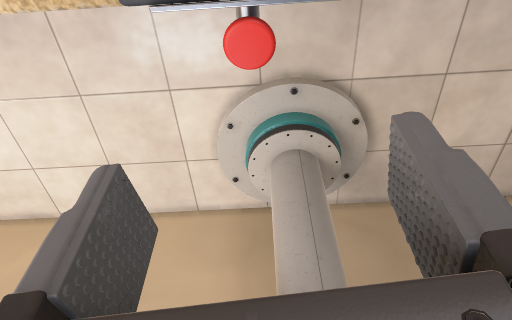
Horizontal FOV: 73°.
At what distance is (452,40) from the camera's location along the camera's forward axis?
1049 millimetres

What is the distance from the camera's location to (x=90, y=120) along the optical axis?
121.5 centimetres

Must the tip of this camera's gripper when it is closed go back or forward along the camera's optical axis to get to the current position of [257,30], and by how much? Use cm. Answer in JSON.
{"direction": "forward", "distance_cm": 9.5}

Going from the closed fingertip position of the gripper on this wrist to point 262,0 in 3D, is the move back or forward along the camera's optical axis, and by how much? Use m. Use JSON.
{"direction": "forward", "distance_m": 0.081}

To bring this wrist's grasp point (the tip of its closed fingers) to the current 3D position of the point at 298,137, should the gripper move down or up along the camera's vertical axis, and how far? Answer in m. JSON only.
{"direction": "up", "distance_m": 0.078}

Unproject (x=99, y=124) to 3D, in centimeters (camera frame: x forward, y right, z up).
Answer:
(122.6, -55.3, 12.5)

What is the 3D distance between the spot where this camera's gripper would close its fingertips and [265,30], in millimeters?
133

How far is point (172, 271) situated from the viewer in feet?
4.19

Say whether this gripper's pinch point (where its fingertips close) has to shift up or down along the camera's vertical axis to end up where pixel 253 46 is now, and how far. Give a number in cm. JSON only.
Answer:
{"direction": "up", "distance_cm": 8.3}

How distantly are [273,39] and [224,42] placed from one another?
3.3 cm

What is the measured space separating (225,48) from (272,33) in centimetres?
3.3

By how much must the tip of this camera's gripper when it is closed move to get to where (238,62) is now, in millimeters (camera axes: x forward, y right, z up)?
(109, -13, 75)

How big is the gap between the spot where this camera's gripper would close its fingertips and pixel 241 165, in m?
1.16

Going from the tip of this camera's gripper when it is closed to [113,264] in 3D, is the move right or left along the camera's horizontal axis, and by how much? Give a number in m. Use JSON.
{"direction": "left", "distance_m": 0.046}

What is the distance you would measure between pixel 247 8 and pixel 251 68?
3.9 cm

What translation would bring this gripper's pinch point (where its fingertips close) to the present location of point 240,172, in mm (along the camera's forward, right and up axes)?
(1181, -60, -40)

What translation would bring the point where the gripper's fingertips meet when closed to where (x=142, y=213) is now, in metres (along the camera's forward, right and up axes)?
(0.005, -0.046, -0.014)

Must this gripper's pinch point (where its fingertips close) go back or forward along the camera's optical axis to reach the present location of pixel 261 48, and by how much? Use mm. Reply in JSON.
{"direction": "forward", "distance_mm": 103}

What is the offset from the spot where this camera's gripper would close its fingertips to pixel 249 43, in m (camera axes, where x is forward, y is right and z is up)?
(0.101, -0.006, 0.085)

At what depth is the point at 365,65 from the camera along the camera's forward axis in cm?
109.7
